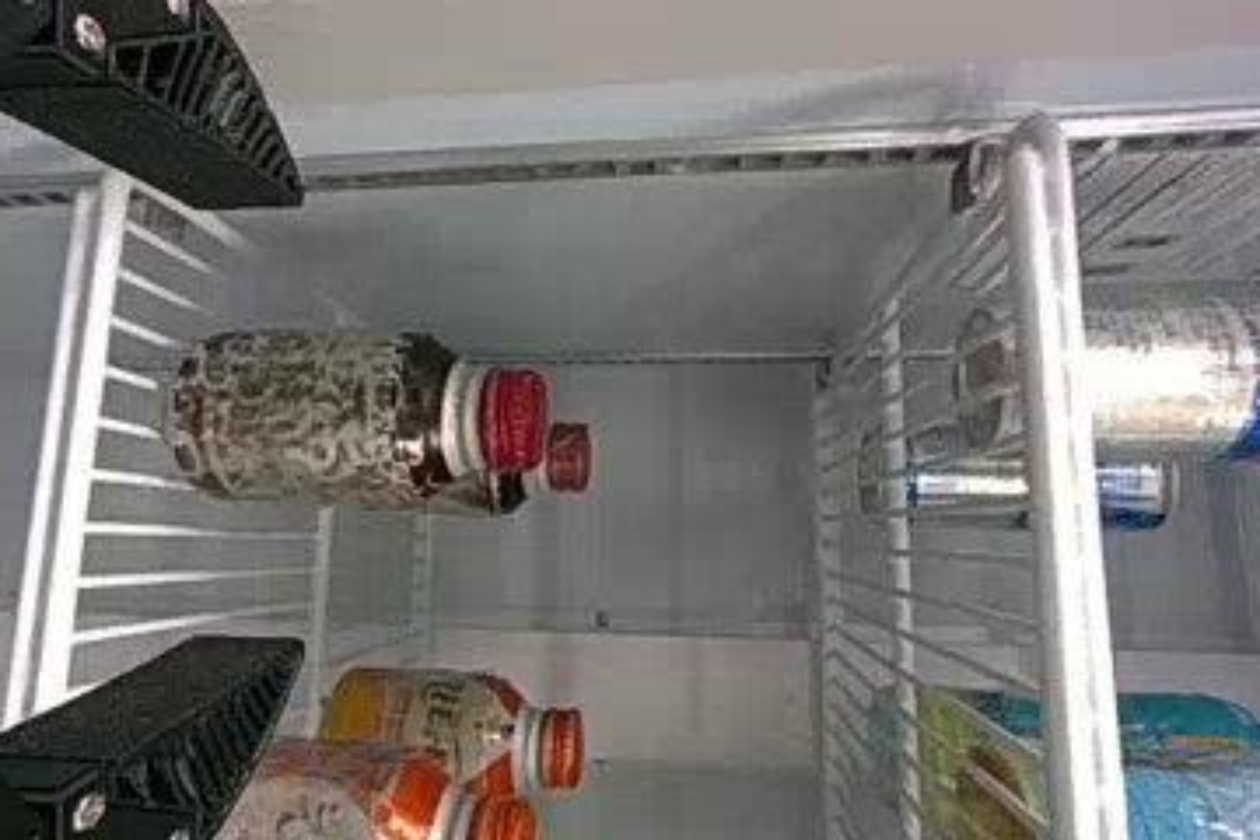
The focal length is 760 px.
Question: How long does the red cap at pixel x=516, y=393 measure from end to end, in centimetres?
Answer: 3.5cm

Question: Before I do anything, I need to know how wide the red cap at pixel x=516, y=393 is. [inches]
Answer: 0.9in

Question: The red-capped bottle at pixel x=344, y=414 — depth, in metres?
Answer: 0.257m

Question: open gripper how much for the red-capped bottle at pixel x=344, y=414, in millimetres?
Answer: 61mm

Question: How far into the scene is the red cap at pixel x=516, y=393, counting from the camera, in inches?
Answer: 10.8in

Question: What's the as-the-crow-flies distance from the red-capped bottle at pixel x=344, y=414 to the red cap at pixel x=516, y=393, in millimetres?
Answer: 59mm

